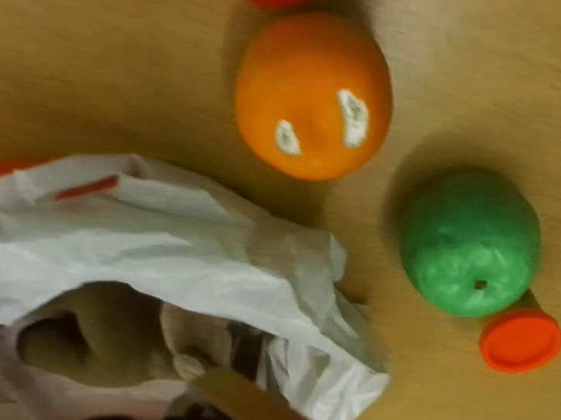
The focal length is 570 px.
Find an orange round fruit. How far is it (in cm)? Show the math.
Location: (314, 89)
Edges: (235, 96), (391, 96)
Apparent size = 391 - 235 = 156 px
Real size ≈ 7.1 cm
Distance from the camera = focal length * real size / apparent size = 570 * 7.1 / 156 = 25.9 cm
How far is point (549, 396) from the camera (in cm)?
48.9
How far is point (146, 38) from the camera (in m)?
0.287
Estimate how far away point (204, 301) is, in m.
0.273
